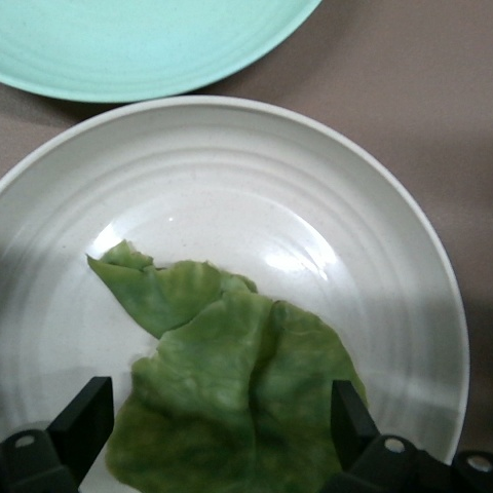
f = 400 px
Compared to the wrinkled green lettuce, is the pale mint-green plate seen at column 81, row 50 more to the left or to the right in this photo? left
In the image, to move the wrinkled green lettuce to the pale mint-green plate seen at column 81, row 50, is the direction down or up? up
